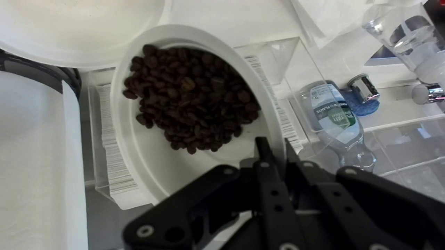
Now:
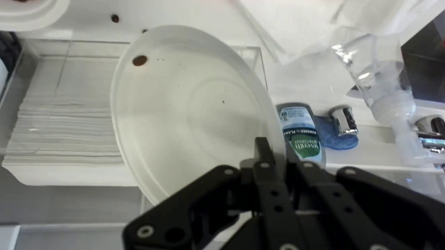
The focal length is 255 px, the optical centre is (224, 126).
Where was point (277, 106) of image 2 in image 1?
[305, 87]
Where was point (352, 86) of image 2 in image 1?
[370, 56]
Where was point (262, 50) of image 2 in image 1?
[302, 38]
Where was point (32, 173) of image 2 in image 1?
[132, 197]
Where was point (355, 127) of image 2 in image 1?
[376, 92]
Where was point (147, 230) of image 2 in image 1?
on the gripper
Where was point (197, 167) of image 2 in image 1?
hidden
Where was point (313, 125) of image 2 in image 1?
[343, 98]
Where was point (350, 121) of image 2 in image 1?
[370, 87]
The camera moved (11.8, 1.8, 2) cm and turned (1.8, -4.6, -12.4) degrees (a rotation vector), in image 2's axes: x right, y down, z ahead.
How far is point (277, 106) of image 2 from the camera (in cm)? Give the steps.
Same point in image 1: (305, 87)
Lens distortion: small
Corrected for the turn = (305, 87) rotated by (-1.8, 4.6, 12.4) degrees = (334, 115)
Shift in x = 334 − 277 = 57 px
Pixels from centre = 334 − 224 = 110 px
Depth = (focal length × move right − pixels from centre × move ahead) ÷ shift = (255 × 11.8 − 110 × 2) ÷ 57 = (3009 − 220) ÷ 57 = 2789 ÷ 57 = 48.9 cm
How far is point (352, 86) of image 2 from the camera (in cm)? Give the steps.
Same point in image 1: (370, 56)
Lens distortion: small
Corrected for the turn = (370, 56) rotated by (-1.8, 4.6, 12.4) degrees = (409, 98)
Shift in x = 409 − 352 = 57 px
Pixels from centre = 409 − 224 = 185 px
Depth = (focal length × move right − pixels from centre × move ahead) ÷ shift = (255 × 11.8 − 185 × 2) ÷ 57 = (3009 − 370) ÷ 57 = 2639 ÷ 57 = 46.3 cm
